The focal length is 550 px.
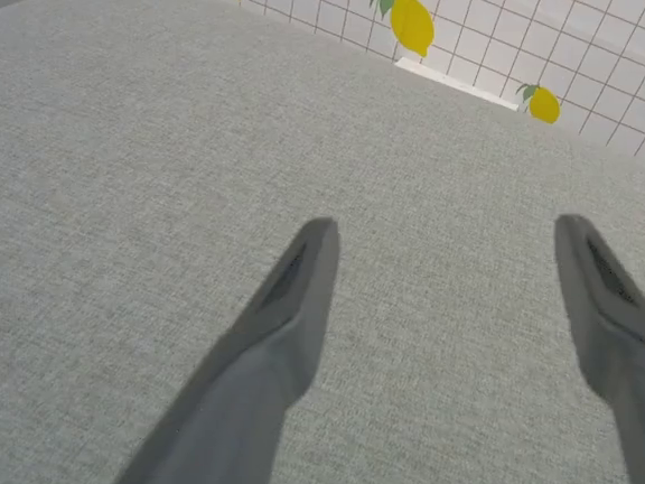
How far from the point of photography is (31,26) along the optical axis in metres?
0.356

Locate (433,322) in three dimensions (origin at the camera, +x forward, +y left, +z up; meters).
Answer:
(0.216, -0.044, -0.032)

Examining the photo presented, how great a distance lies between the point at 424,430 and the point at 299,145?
0.531 feet

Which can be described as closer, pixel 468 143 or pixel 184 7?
pixel 468 143

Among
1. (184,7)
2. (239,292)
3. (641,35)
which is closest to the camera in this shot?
(239,292)

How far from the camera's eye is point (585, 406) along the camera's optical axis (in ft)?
0.642

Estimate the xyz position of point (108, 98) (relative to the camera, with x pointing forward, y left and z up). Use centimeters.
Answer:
(29.9, 10.9, 7.5)

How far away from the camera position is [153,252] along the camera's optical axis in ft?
0.742

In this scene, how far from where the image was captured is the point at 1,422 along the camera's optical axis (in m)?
0.177

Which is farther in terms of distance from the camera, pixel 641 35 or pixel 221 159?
pixel 641 35

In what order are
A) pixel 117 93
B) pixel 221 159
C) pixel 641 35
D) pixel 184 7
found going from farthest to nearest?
pixel 641 35, pixel 184 7, pixel 117 93, pixel 221 159

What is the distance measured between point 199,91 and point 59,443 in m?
0.200

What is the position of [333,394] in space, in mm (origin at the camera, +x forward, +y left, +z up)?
(191, -4, -51)

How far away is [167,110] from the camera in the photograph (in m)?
0.298

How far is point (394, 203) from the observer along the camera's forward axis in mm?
265

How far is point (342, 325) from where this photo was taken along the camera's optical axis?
0.691 feet

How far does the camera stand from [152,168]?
26.3cm

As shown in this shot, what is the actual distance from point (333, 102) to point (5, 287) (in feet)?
0.635

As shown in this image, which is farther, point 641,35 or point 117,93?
point 641,35

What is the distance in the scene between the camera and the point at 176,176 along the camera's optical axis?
0.260m

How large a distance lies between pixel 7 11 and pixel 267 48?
169 millimetres

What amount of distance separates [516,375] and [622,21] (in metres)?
0.728

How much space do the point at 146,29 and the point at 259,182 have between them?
173mm
